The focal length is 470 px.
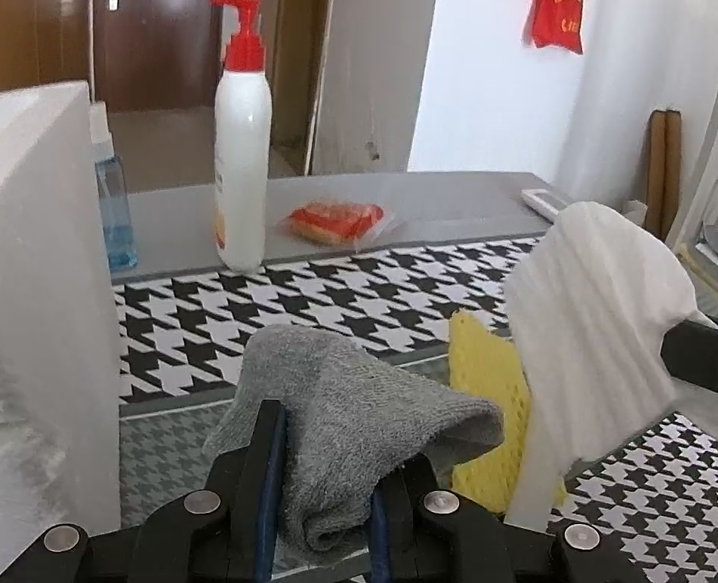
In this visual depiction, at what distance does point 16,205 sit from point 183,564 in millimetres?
93

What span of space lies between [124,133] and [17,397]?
326.3 centimetres

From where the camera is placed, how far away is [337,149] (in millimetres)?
1929

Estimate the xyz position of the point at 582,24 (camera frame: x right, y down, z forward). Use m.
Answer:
(0.847, -0.977, 1.367)

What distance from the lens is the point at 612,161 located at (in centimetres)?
185.6

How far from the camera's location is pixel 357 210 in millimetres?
396

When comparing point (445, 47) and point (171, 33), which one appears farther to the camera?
point (171, 33)

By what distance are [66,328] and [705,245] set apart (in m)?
1.724

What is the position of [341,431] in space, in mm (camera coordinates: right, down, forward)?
(-3, 29, 92)

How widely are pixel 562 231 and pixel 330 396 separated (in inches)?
5.48

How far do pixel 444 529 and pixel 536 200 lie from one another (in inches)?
20.19

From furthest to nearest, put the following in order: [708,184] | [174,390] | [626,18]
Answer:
1. [626,18]
2. [708,184]
3. [174,390]

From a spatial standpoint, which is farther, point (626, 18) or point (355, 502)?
point (626, 18)

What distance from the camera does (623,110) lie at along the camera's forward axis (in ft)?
5.598

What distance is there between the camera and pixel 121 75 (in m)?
2.972

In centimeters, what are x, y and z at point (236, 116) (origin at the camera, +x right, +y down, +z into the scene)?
(-7.7, -11.3, 27.7)

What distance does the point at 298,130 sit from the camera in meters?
2.758

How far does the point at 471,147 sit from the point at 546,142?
0.370 meters

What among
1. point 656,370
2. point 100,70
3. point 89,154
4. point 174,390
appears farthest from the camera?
point 100,70

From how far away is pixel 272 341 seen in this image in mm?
121

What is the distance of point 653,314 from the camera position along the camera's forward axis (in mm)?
138

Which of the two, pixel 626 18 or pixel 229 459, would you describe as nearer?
pixel 229 459

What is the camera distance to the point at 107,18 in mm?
2664
